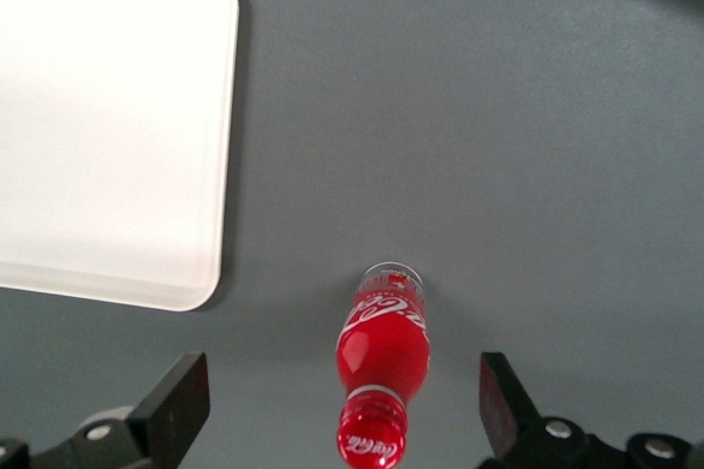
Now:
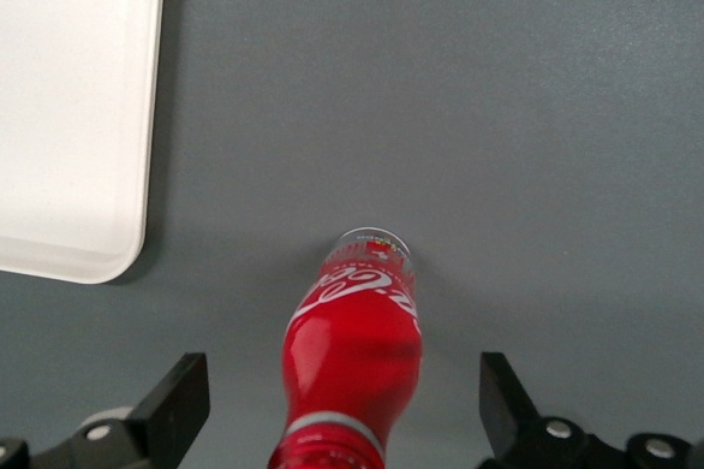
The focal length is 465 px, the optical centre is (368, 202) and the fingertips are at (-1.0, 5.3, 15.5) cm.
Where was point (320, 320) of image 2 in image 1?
[361, 333]
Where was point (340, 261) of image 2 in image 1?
[370, 291]
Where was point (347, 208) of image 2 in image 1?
[372, 248]
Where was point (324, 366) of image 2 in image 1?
[366, 361]
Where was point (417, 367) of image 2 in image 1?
[426, 364]
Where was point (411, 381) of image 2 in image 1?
[422, 373]
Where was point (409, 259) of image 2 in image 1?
[420, 286]
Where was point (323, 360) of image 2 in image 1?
[365, 357]
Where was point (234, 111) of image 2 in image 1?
[285, 177]
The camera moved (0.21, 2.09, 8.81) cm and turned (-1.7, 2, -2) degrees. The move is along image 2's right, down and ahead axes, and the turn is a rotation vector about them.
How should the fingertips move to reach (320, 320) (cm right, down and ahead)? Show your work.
Match in image 1: (361, 333)
Lens distortion: small
Corrected for the turn = (361, 333) rotated by (1.7, -2, 2) degrees = (341, 318)
Disparity in x = 341 − 320 = 21 px
Pixels from centre = 341 − 368 = -27 px
Depth = (focal length × move right − pixels from centre × move ahead) / disparity = (465 × 0.21 − (-27) × 8.81) / 21 = (97.65 − (-237.87)) / 21 = 335.52 / 21 = 16.0 cm
Right of the camera = (x − centre x) × depth / focal length = (320 − 368) × 16.0 / 465 = -1.7 cm
Down from the camera = (y − centre y) × depth / focal length = (320 − 202) × 16.0 / 465 = 4.1 cm
Offset = (right, down, depth) − fingertips = (-1.7, 4.1, 16.0) − (-1.0, 5.3, 15.5) = (-0.7, -1.2, 0.5) cm
Between the fingers? maybe
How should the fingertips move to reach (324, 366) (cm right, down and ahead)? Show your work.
Match in image 1: (366, 361)
Lens distortion: small
Corrected for the turn = (366, 361) rotated by (1.7, -2, 2) degrees = (345, 345)
Disparity in x = 345 − 324 = 21 px
Pixels from centre = 345 − 368 = -23 px
Depth = (focal length × move right − pixels from centre × move ahead) / disparity = (465 × 0.21 − (-23) × 8.81) / 21 = (97.65 − (-202.63)) / 21 = 300.28 / 21 = 14.3 cm
Right of the camera = (x − centre x) × depth / focal length = (324 − 368) × 14.3 / 465 = -1.4 cm
Down from the camera = (y − centre y) × depth / focal length = (366 − 202) × 14.3 / 465 = 5.0 cm
Offset = (right, down, depth) − fingertips = (-1.4, 5.0, 14.3) − (-1.0, 5.3, 15.5) = (-0.4, -0.3, -1.2) cm
Between the fingers? yes
